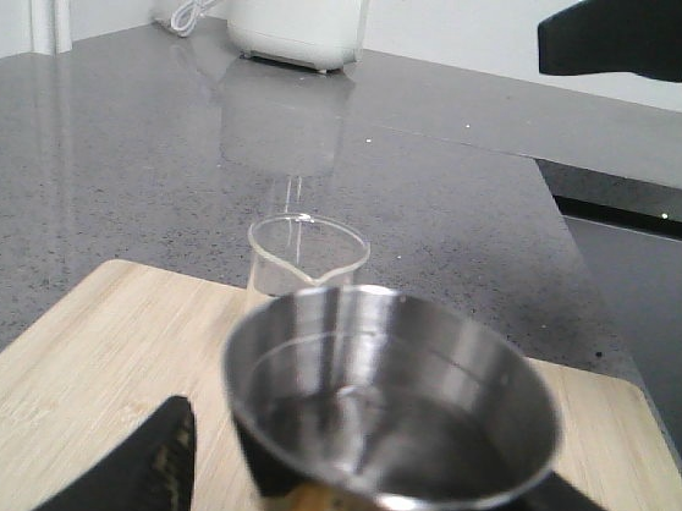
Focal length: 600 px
How far is the fingertip position from the wooden board at <135, 339>?
Options: 16.3 cm | 10.9 cm
16.3 cm
